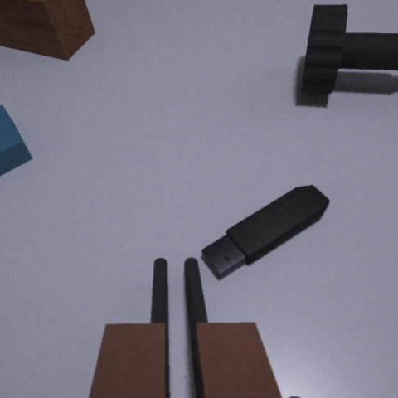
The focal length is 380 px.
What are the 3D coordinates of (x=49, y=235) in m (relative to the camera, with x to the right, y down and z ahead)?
(-0.065, 0.016, 0.159)

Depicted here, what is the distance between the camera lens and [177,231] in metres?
0.156

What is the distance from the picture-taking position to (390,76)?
19.7 cm

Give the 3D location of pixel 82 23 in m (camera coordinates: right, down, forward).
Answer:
(-0.075, -0.112, 0.236)

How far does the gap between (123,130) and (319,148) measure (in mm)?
95

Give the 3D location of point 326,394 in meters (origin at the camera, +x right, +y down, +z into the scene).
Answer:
(0.038, 0.059, 0.119)

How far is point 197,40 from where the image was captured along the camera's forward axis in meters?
0.232

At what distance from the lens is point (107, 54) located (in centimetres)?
23.3

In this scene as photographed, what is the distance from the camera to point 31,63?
23.7 centimetres

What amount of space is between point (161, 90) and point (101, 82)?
38 millimetres

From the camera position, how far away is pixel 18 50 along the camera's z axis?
24.8 centimetres

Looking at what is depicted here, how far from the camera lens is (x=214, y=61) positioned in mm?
219

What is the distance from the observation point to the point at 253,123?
187 millimetres

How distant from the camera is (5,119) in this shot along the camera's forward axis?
0.187 metres
